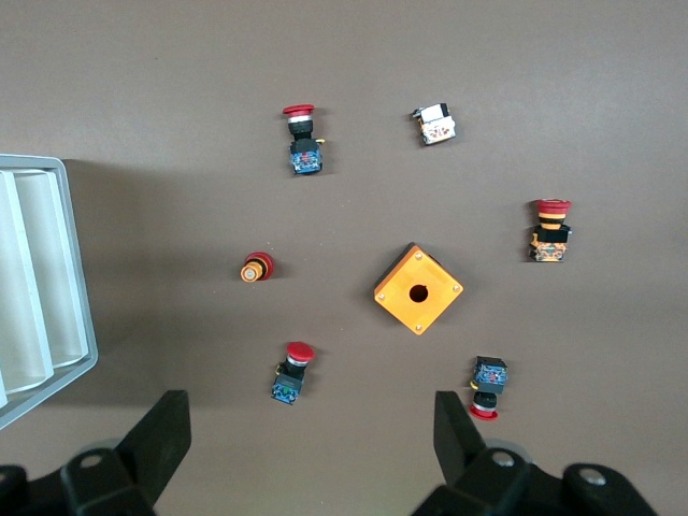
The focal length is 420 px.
The distance between the lens and the surface at (355, 217) is 53.0 cm.
The 3D distance between the surface at (438, 155) and the surface at (198, 109) comes to 30.0 cm.
The range from the camera to the surface at (68, 433) is 61.8 cm.
The surface at (80, 417) has a depth from the camera of 61.1 cm.
The image puts the surface at (438, 155) at a depth of 50.9 cm.
Seen from the camera, the surface at (198, 109) lies at a depth of 51.1 cm.
The z-distance from the camera to the surface at (30, 110) is 52.1 cm.
Looking through the camera, the surface at (515, 399) is about 57.2 cm away.
